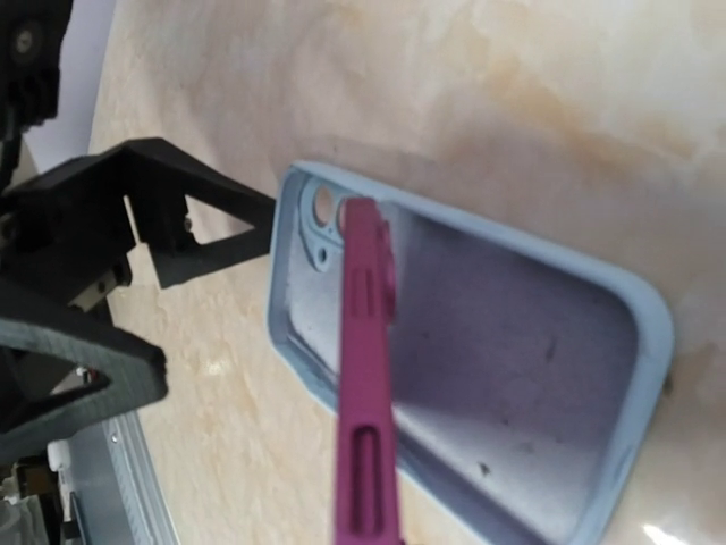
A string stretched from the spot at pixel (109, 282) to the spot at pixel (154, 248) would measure 2.6 cm.
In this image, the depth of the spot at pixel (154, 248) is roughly 25.1 cm.
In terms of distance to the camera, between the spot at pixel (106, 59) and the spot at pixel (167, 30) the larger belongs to the spot at pixel (106, 59).
